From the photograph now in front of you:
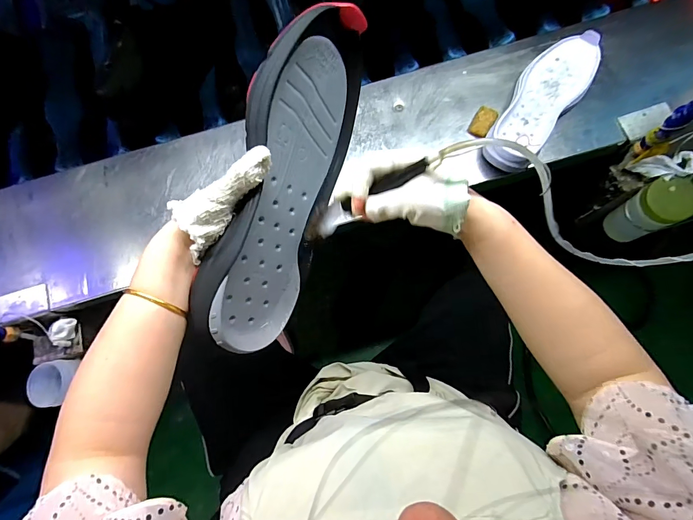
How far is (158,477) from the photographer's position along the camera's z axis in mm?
490

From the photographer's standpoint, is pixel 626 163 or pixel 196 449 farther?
pixel 626 163

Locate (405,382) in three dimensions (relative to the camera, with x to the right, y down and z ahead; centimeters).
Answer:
(7.6, 15.7, 46.1)

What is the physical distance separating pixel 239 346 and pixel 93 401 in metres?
0.12

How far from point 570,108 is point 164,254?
2.106 feet

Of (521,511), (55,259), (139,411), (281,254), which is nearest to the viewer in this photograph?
(521,511)

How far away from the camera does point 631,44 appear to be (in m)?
0.60

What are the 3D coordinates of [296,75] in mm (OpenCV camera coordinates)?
(-48, -177, 345)

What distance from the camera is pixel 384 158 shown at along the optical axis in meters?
0.33

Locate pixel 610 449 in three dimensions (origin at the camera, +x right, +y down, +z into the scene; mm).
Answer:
(177, 127, 241)

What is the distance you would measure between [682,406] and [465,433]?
0.16 metres

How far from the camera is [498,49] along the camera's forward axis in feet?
2.15

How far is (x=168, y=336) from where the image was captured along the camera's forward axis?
0.34m

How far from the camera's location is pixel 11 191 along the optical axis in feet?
1.99

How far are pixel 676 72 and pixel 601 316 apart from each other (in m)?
0.57

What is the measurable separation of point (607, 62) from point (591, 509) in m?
0.67

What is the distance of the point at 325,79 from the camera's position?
373 mm

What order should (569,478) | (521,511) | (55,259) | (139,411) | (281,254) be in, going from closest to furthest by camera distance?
1. (521,511)
2. (569,478)
3. (139,411)
4. (281,254)
5. (55,259)

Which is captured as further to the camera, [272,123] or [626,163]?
[626,163]

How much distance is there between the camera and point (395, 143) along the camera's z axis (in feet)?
1.96

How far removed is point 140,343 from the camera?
317 mm

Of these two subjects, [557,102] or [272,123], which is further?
[557,102]

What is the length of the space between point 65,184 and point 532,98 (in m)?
0.80
